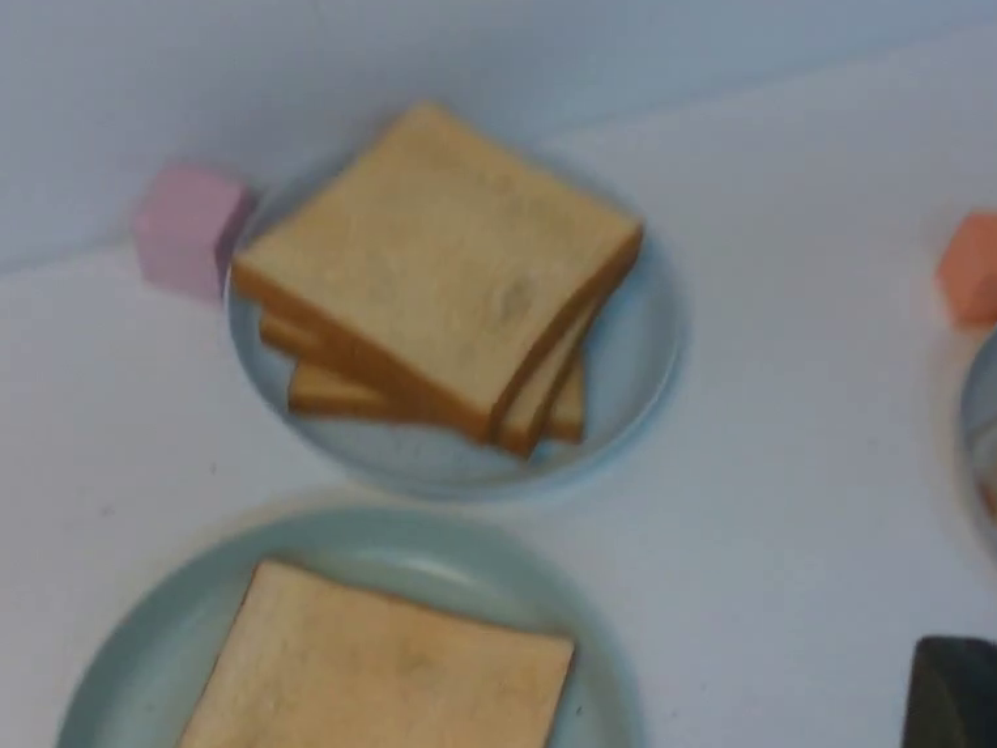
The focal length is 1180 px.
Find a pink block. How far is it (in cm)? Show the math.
Position in the image: (196, 202)
Edge pixels: (167, 288), (207, 168)
Size in the image = √((207 − 167)² + (288 − 168)²) = 126 px
Actual size ≈ 5.2 cm
Distance from the camera = focal length × actual size / size in the image = 1180 × 5.2 / 126 = 48.7 cm
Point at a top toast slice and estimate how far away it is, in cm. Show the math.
Position in the image: (446, 258)
Edge pixels: (340, 175), (549, 349)
Size in the image = √((549 − 340)² + (349 − 175)²) = 272 px
Actual size ≈ 10.9 cm
Distance from the camera = focal length × actual size / size in the image = 1180 × 10.9 / 272 = 47.3 cm
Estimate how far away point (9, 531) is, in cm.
42.8
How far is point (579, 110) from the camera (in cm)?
56.5
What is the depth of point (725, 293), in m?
0.54
